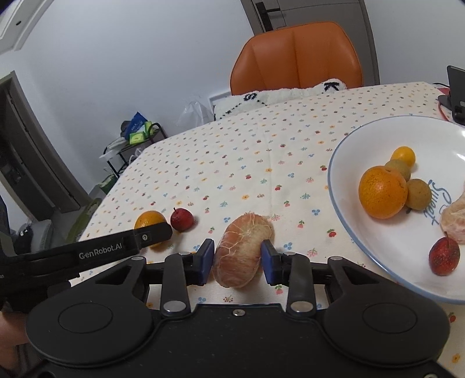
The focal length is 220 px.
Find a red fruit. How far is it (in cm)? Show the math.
Location: (181, 218)
Endpoints: (171, 215), (193, 224)
Size in the image = sqrt((193 - 171)^2 + (224 - 215)^2) = 24 px
Actual size: about 2.6 cm
Depth = focal length * actual size / size in the image = 220 * 2.6 / 24 = 23.8 cm
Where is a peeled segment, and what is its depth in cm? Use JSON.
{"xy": [236, 261], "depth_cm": 12.7}
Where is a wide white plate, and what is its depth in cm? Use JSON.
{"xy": [399, 243], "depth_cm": 12.6}
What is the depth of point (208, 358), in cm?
3.8
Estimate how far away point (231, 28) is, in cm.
122.4
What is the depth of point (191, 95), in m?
1.604
